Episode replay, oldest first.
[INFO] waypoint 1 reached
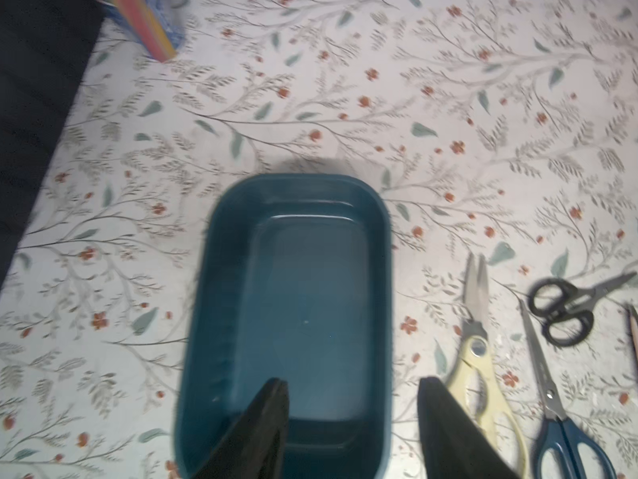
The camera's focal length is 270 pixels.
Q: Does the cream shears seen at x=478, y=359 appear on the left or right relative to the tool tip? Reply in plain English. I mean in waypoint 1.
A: With the gripper as reference, the cream shears seen at x=478, y=359 sit to the right.
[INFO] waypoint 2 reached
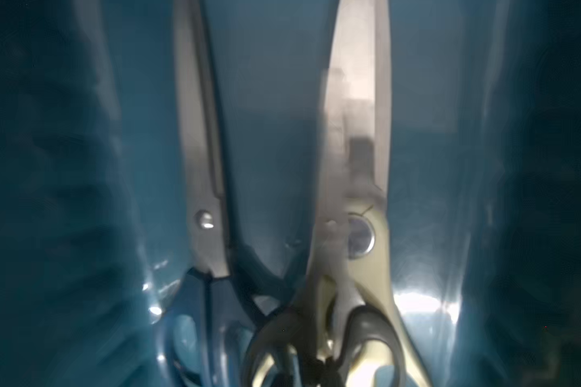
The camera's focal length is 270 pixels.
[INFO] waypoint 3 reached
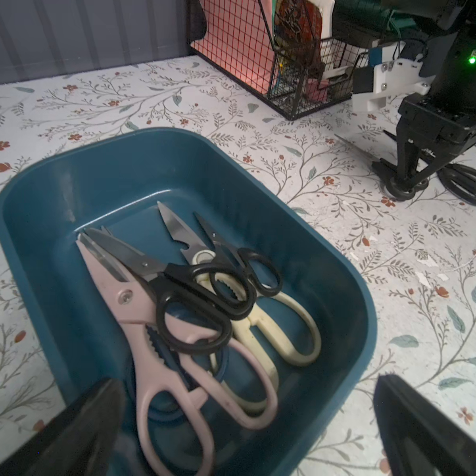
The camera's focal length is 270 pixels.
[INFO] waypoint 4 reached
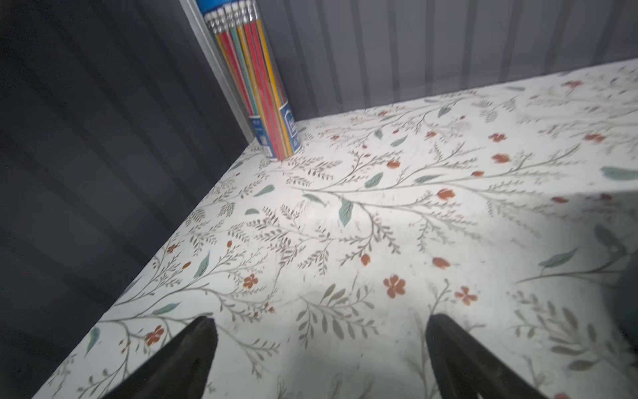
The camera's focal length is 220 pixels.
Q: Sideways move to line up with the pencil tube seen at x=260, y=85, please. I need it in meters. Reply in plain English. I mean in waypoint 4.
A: The lateral offset of the pencil tube seen at x=260, y=85 from the gripper fingertips is 0.079 m to the left.
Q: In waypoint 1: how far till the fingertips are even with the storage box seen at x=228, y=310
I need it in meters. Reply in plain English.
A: Only counting the approach direction, the storage box seen at x=228, y=310 is forward of the fingertip plane by 0.141 m.
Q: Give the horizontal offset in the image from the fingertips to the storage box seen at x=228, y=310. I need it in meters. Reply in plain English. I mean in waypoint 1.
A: Seen from the wrist camera, the storage box seen at x=228, y=310 is offset from the fingertips by 0.117 m to the left.
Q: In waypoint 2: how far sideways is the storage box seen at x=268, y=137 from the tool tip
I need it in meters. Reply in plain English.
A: Laterally, the storage box seen at x=268, y=137 lies away from the gripper tips by 0.012 m to the left.
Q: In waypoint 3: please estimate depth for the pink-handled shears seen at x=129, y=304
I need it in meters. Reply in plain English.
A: Measured from the camera, the pink-handled shears seen at x=129, y=304 are 0.191 m away.
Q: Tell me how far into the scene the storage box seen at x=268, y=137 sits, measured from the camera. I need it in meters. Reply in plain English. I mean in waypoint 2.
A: The camera's distance to the storage box seen at x=268, y=137 comes out to 0.096 m.
